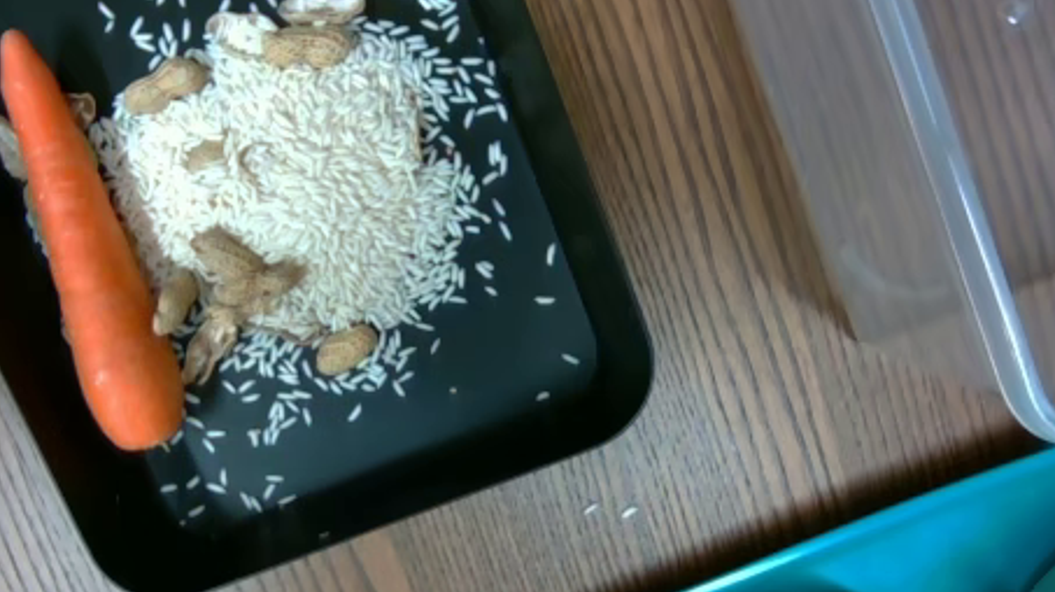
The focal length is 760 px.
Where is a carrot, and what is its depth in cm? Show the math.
Pixel: (124, 357)
Opposite edges: (13, 30), (152, 445)
Apparent span = sqrt((152 - 13)**2 + (445 - 30)**2) = 438 px
True span ~ 13.6 cm
Distance = focal length * true span / apparent span = 760 * 13.6 / 438 = 23.6 cm
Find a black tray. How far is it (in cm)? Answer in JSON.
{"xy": [450, 439], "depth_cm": 26.7}
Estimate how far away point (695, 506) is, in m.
0.27
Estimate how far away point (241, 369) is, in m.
0.26
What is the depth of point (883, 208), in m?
0.19
